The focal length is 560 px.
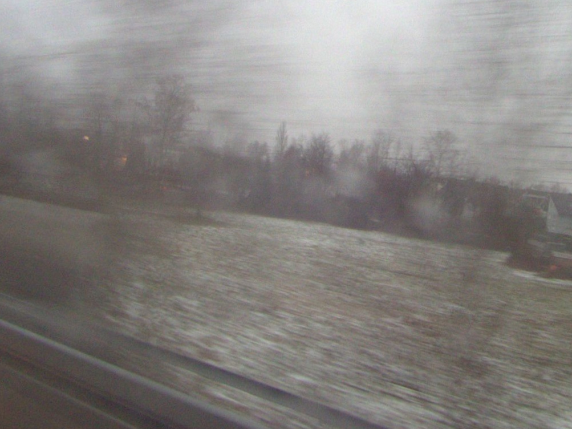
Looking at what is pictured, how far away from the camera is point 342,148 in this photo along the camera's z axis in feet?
26.1

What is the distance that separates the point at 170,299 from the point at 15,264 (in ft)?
21.7

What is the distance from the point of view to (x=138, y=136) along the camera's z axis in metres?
7.85

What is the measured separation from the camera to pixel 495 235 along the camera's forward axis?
897 cm

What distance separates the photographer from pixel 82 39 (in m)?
8.92

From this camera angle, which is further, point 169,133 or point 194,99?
point 194,99

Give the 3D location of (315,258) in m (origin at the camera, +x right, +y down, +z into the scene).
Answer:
(0.52, 0.70, 9.36)

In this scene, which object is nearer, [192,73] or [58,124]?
[192,73]

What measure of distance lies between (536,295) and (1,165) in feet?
36.9

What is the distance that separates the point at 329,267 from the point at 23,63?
7.81m

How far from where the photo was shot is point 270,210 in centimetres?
1012

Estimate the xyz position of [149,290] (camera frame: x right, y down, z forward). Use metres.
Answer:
(-1.89, 1.03, 8.26)

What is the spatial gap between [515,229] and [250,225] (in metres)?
4.64

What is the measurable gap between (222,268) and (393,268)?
2.46m

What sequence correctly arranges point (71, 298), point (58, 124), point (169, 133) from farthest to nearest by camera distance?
1. point (71, 298)
2. point (58, 124)
3. point (169, 133)

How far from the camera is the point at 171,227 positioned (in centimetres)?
896

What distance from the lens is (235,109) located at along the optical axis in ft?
24.8

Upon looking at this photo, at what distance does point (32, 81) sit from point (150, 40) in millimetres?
5651

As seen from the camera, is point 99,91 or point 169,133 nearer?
point 169,133

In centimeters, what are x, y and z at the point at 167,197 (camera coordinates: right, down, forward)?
(-176, -25, 887)

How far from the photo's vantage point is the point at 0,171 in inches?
520

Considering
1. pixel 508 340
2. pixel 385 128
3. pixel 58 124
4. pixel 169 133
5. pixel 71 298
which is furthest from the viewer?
pixel 71 298

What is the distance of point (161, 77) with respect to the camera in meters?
8.85
